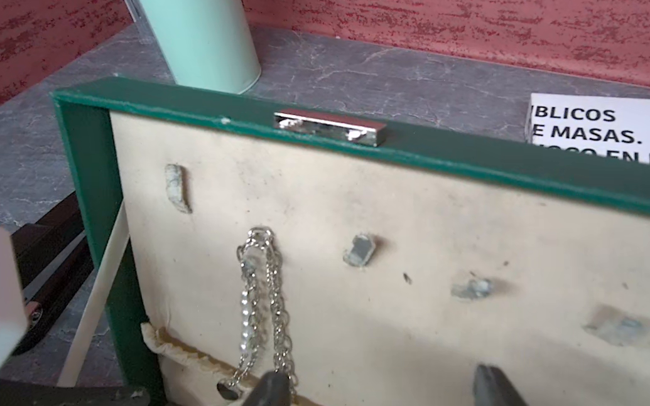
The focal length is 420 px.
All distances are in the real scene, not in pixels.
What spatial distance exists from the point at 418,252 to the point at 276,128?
0.198 feet

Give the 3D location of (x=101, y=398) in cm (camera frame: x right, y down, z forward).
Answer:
(-8.3, 6.8, 18.1)

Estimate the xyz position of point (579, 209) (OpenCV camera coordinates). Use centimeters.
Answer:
(7.2, 0.2, 11.1)

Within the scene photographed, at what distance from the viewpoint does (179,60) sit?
0.485 metres

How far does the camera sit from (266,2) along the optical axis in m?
0.639

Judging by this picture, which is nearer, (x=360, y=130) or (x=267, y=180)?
(x=360, y=130)

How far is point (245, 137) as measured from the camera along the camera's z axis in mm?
158

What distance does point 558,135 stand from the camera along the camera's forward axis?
0.335 m

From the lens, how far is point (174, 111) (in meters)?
0.144

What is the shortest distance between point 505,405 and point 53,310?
372 mm

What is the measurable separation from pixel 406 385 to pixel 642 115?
32.0cm

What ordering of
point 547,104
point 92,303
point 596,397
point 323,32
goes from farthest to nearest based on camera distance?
point 323,32 → point 547,104 → point 92,303 → point 596,397

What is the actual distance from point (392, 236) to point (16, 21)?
2.350 feet

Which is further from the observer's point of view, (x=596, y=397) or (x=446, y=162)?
(x=596, y=397)

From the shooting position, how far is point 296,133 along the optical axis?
0.397 feet

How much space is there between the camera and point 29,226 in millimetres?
357

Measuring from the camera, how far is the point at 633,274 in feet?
0.367

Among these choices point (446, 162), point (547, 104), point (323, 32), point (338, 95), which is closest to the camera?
point (446, 162)

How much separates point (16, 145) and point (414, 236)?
1.789 feet

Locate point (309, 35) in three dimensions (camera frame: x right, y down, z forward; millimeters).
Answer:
(-20, -227, 596)

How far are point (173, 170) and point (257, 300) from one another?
0.061 m

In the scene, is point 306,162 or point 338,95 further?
point 338,95

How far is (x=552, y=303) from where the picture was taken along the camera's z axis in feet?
0.415
